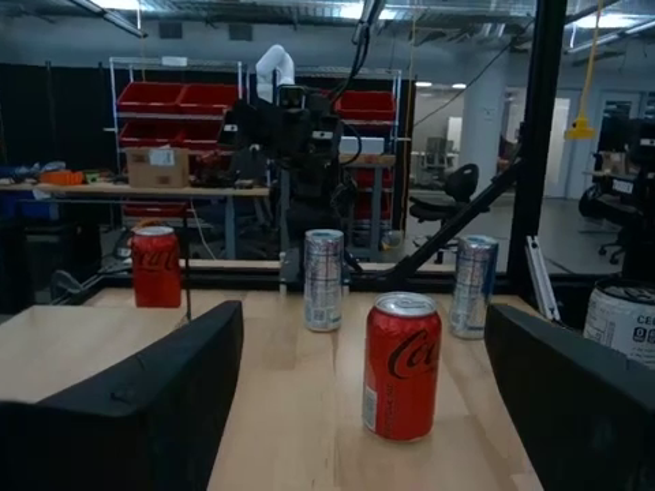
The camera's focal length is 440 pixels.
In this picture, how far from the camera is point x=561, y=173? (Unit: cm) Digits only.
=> 453.3
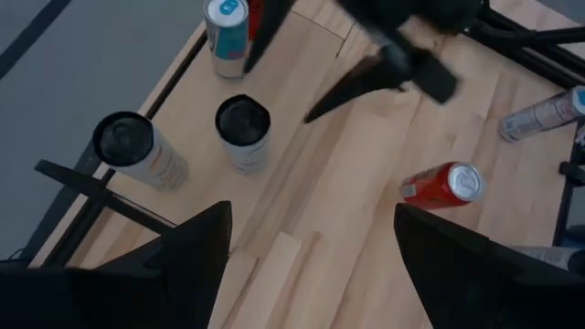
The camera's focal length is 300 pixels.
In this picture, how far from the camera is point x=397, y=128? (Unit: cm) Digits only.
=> 54.9
